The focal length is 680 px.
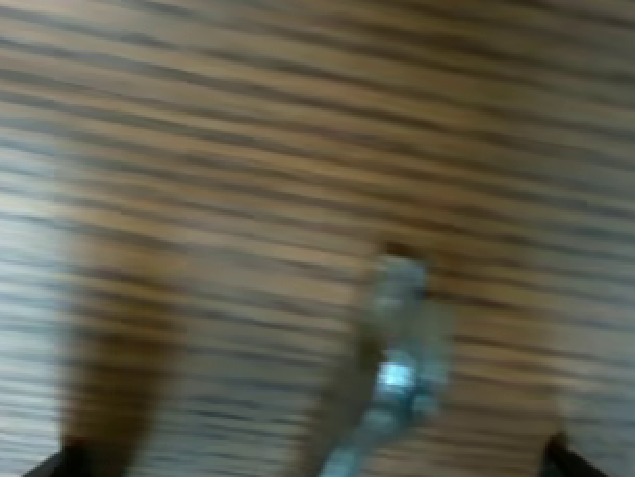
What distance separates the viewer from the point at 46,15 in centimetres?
6.4

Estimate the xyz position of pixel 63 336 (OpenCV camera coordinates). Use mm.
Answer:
(-32, 12, 84)

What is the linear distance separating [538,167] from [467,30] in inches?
0.67

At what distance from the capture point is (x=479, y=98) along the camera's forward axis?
2.68 inches

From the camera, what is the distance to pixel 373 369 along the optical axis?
0.086 meters

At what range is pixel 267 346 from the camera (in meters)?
0.085

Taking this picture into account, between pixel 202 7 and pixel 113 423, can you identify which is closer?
pixel 202 7

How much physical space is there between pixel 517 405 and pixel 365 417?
0.020m

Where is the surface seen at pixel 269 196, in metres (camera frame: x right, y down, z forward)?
(-0.005, -0.005, 0.074)

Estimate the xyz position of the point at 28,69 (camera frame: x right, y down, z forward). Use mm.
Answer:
(-29, -17, 67)

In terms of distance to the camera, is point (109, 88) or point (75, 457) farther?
point (75, 457)

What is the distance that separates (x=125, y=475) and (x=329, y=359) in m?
0.037

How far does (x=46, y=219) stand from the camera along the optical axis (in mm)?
75

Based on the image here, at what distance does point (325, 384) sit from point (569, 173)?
4.0 cm

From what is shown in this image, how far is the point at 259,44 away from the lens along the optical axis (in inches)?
2.58

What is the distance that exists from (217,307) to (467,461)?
0.043 m

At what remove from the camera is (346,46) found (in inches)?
2.58

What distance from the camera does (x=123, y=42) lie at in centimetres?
6.6

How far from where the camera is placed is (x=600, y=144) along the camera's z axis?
0.232 ft

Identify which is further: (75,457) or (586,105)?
(75,457)
